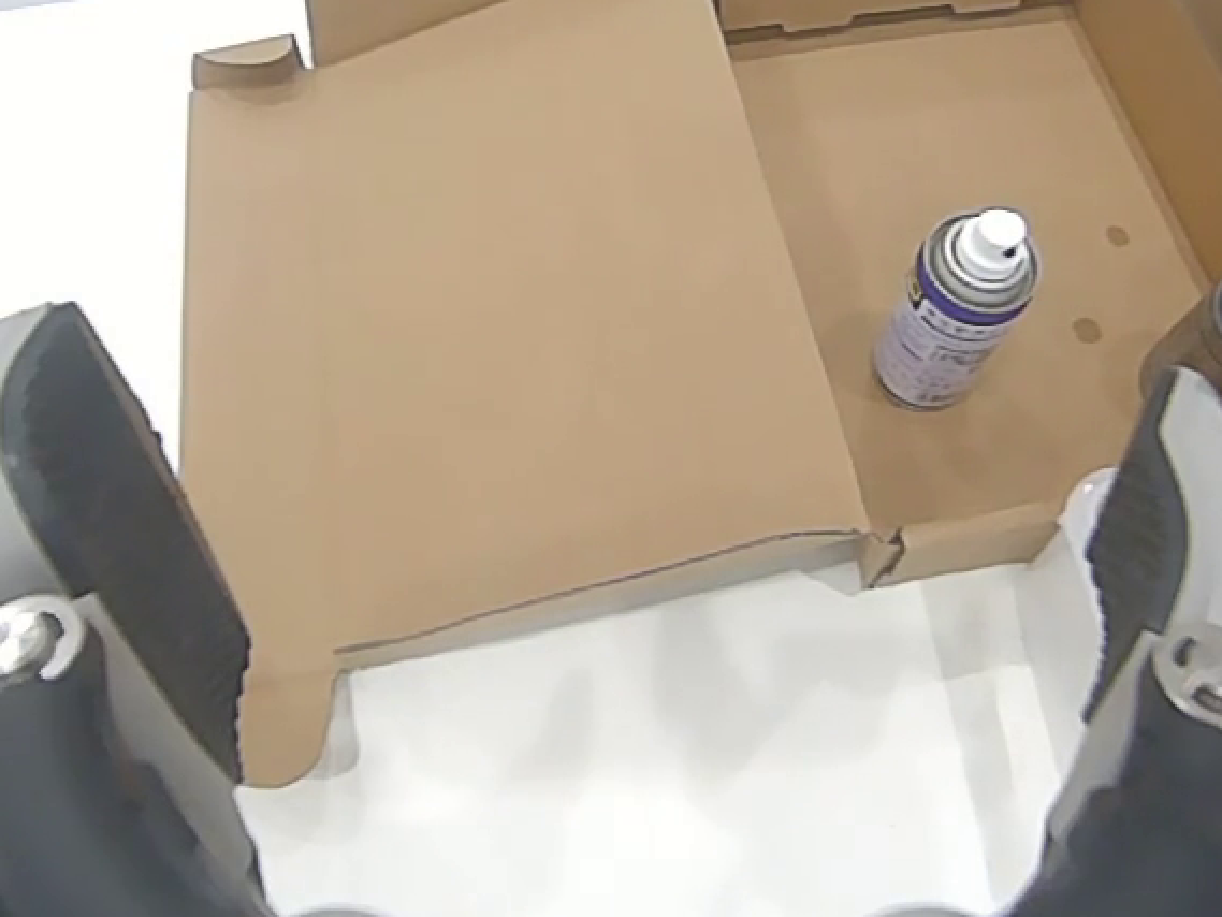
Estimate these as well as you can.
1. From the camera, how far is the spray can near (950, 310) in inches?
around 15 in
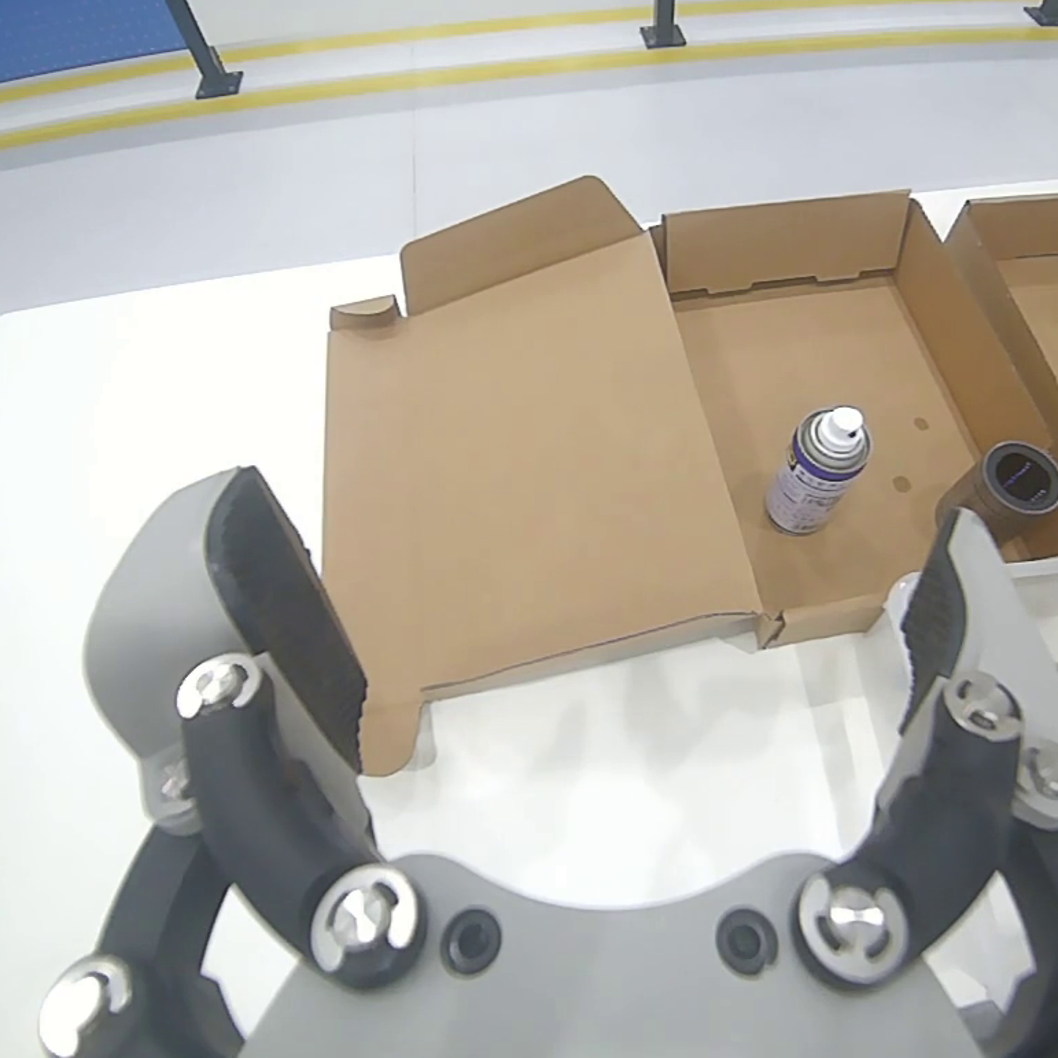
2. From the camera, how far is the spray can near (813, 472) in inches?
around 15 in
